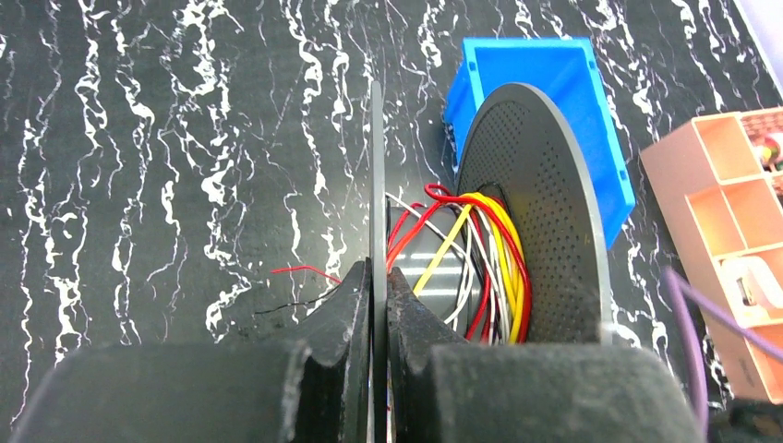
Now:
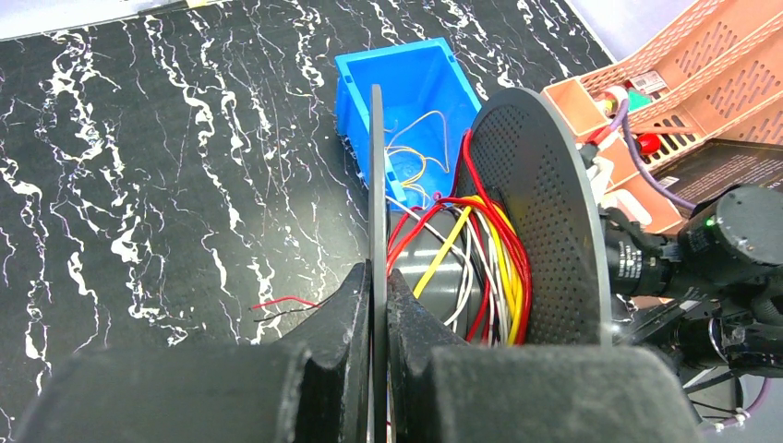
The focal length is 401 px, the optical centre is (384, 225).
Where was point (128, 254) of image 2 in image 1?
[215, 195]
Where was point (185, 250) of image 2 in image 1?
[266, 204]
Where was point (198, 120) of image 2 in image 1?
[308, 77]
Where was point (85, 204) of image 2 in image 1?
[188, 137]
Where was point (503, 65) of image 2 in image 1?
[644, 82]
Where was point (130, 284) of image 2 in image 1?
[211, 224]
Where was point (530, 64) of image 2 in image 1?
[677, 86]
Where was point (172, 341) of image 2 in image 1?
[235, 290]
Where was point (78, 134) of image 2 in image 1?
[196, 68]
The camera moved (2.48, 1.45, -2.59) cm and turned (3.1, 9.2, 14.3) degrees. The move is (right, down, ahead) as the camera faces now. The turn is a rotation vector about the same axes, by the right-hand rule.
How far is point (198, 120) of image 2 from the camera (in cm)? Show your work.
Match in image 1: (308, 77)
Lens distortion: small
Without the rotation = (308, 77) rotated by (-3.1, -9.2, -14.3) degrees = (208, 126)
Disparity in x = 208 - 198 = 10 px
Pixels from centre = 208 - 384 = -176 px
Depth = (focal length · move right - pixels from centre · move ahead) / disparity = (401 · 2.48 - (-176) · (-2.59)) / 10 = (994.48 - 455.84) / 10 = 538.64 / 10 = 53.9 cm
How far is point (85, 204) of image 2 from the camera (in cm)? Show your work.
Match in image 1: (188, 137)
Lens distortion: small
Without the rotation = (188, 137) rotated by (-3.1, -9.2, -14.3) degrees = (88, 216)
Disparity in y = 216 - 204 = 12 px
Pixels from centre = 216 - 225 = -9 px
Depth = (focal length · move down - pixels from centre · move ahead) / disparity = (401 · 1.45 - (-9) · (-2.59)) / 12 = (581.45 - 23.31) / 12 = 558.14 / 12 = 46.5 cm
